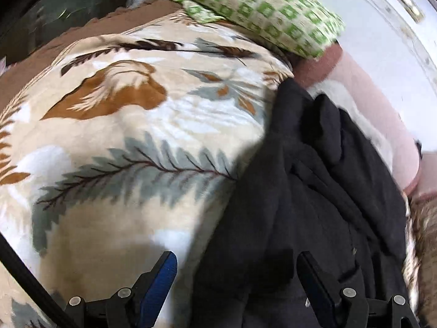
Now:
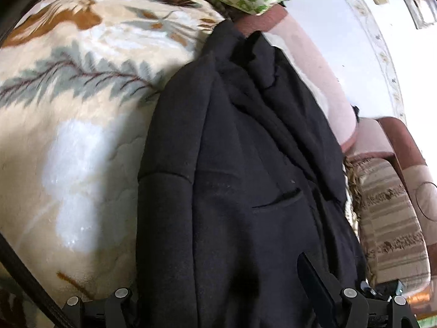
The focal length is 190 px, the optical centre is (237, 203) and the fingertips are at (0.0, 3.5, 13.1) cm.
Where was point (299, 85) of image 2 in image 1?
[364, 146]
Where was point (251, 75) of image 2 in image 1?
[319, 153]
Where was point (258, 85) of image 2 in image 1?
[326, 162]
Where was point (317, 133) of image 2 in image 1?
[381, 197]
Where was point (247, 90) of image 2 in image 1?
[316, 170]
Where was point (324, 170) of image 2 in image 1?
[386, 234]
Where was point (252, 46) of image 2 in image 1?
[319, 115]
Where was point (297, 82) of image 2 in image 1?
[362, 143]
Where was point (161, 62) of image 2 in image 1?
[236, 147]
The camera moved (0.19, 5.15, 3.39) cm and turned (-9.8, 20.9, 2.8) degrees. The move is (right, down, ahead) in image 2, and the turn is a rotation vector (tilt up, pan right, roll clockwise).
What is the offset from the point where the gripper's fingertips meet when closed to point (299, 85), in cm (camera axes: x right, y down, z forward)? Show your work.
Match in image 1: (364, 146)
Lens distortion: too large to triangulate
Depth by eye ~ 24.4 cm
Right of the camera ~ 9.7 cm
Down from the camera ~ -18.5 cm
Offset = (right, down, depth) - fingertips = (9.7, -18.5, 24.4) - (0.0, 3.5, 13.1) = (9.7, -22.0, 11.3) cm
Is that point where the fingertips would close? no
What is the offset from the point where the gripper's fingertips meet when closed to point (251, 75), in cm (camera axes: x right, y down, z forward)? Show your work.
Match in image 1: (319, 153)
Lens distortion: too large to triangulate
Depth by eye ~ 19.3 cm
Right of the camera ~ 1.7 cm
Down from the camera ~ -15.6 cm
Offset = (right, down, depth) - fingertips = (1.7, -15.6, 19.3) - (0.0, 3.5, 13.1) = (1.7, -19.1, 6.2) cm
Is that point where the fingertips would close? no
